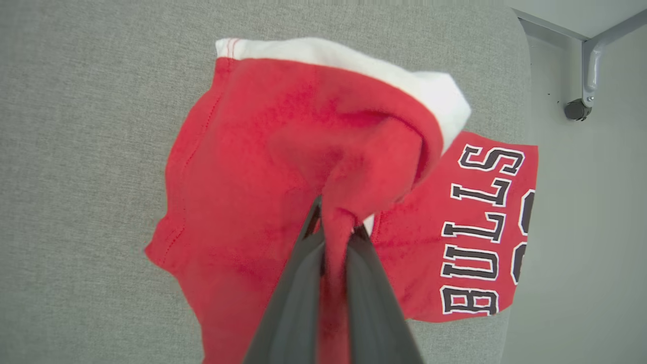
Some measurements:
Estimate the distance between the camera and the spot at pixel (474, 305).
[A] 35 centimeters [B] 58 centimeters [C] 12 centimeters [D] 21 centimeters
D

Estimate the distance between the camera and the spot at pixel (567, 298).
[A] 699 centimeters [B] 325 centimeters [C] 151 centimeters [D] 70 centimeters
D

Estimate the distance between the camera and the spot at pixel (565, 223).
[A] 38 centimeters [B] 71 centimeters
B

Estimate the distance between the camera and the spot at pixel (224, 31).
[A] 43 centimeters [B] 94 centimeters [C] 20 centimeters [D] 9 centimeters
C

